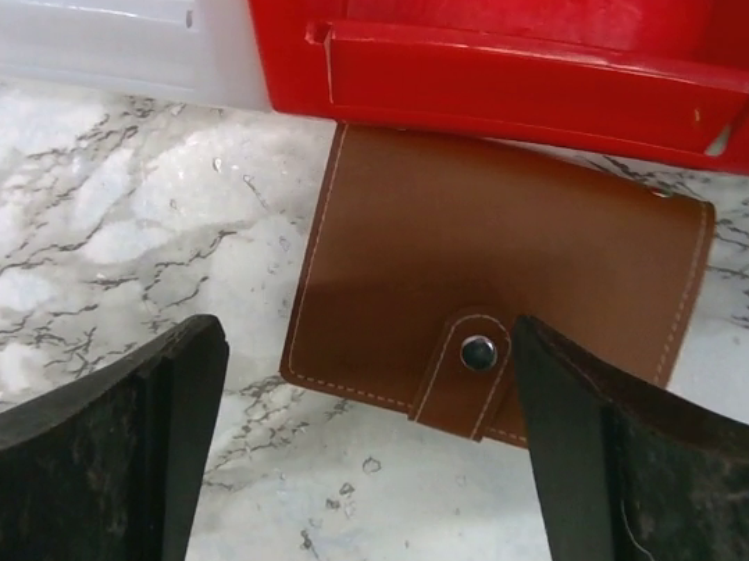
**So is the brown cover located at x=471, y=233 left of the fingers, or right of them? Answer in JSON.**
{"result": "right"}

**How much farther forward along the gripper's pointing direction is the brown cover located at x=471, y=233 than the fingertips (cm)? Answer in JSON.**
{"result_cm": 2.6}

